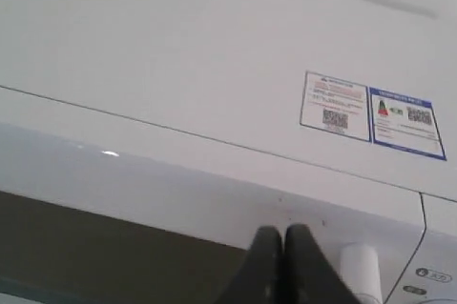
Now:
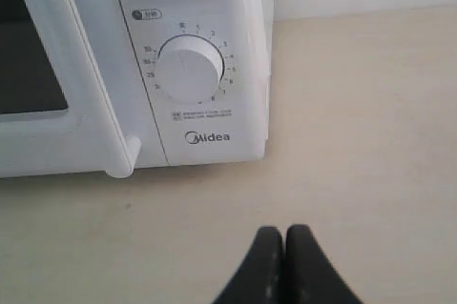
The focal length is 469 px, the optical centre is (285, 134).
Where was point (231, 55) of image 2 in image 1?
out of view
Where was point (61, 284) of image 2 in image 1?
out of view
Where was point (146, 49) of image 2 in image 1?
out of view
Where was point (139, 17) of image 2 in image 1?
out of view
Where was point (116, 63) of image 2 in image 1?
out of view
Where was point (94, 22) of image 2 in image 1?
out of view
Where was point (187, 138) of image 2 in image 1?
out of view
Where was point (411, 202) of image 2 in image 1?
out of view
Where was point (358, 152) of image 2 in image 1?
out of view
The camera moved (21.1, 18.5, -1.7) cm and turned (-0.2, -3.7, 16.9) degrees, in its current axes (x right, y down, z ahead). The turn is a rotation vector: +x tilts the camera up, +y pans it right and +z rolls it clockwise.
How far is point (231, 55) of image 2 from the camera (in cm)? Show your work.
Match in image 1: out of view, so can't triangulate
Depth by eye ≈ 32.8 cm
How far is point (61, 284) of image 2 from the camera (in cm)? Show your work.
Match in image 1: out of view, so can't triangulate
Depth by eye ≈ 32.8 cm
